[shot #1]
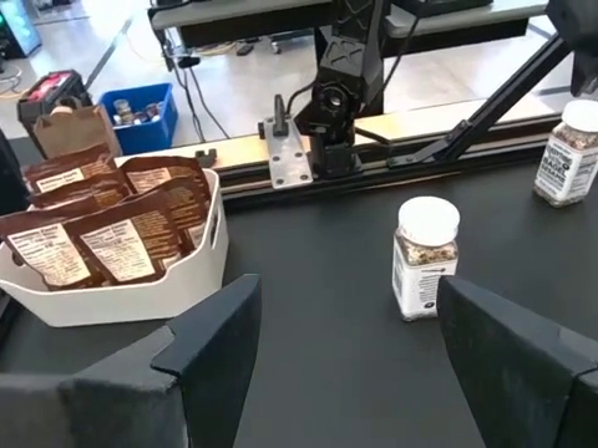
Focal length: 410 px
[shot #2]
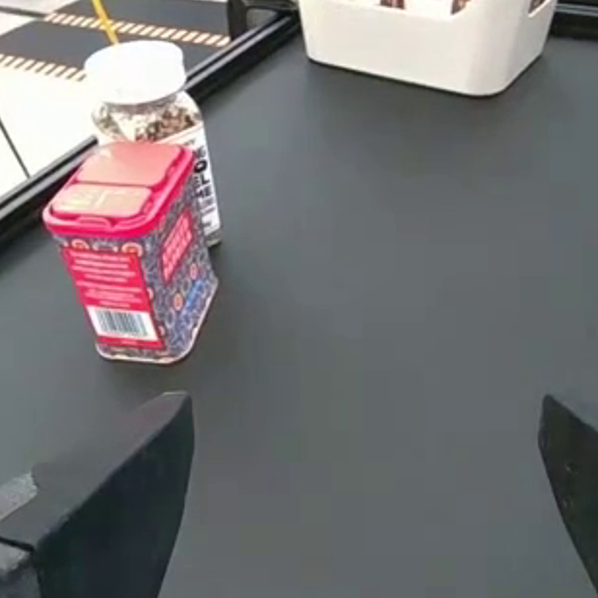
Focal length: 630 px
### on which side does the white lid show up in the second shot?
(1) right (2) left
(2)

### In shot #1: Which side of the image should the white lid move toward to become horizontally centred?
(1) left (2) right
(1)

